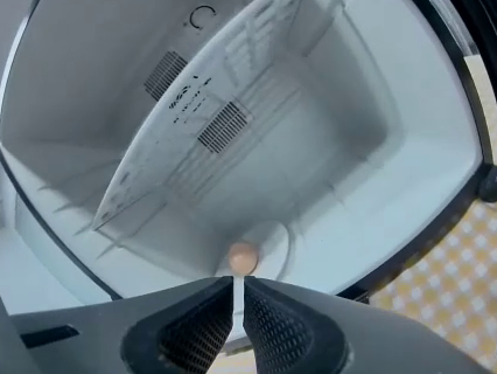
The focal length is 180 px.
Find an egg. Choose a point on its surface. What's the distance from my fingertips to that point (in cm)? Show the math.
Where the fingertips would meet: at (224, 273), depth ≈ 10.7 cm
Egg: at (242, 257), depth ≈ 22.8 cm
Ahead = object depth − fingertip depth = 22.8 − 10.7 = 12.1 cm
Right of the fingertips ≈ 1.6 cm
Down from the fingertips ≈ 3.6 cm
Straight-line distance = √(ahead² + right² + down²) = √(12.1² + 1.6² + 3.6²) = 12.7 cm
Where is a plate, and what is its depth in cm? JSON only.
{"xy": [285, 237], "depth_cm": 22.1}
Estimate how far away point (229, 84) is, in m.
0.215
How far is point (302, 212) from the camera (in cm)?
25.3
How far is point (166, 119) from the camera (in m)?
0.152
